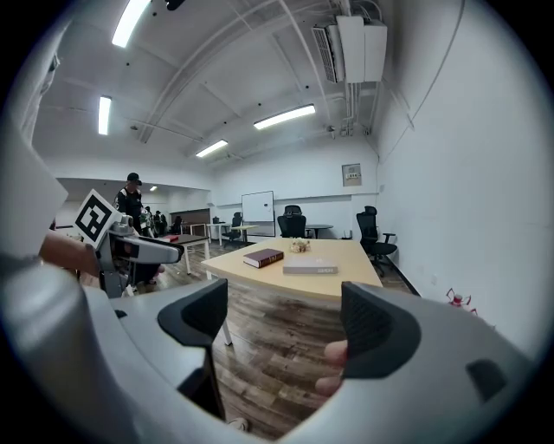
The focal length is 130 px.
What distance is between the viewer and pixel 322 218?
3.357 m

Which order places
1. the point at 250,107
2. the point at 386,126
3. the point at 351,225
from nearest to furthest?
the point at 386,126
the point at 250,107
the point at 351,225

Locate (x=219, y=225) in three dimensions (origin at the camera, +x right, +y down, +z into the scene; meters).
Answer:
(-2.195, 0.218, 4.285)

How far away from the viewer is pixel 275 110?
7.925ft

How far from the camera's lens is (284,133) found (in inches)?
124.20

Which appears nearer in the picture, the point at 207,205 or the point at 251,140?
the point at 251,140

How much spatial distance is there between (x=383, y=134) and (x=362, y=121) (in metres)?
0.719

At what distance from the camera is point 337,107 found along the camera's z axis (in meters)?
2.155

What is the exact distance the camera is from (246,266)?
0.718m

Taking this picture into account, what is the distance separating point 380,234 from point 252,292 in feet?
9.992

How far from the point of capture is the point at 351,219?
2980 mm

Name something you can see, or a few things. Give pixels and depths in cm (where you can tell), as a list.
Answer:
- grey book (310, 269): 60.4 cm
- person (131, 204)
- red book (263, 257): 73.8 cm

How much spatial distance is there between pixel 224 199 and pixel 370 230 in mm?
4738

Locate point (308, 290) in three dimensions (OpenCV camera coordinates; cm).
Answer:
(10.2, 27.7, 46.6)

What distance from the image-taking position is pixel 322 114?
2.360 m

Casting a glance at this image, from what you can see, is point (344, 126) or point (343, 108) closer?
point (343, 108)

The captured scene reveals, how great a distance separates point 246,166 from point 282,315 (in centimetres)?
429.8

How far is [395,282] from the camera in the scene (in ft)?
4.732
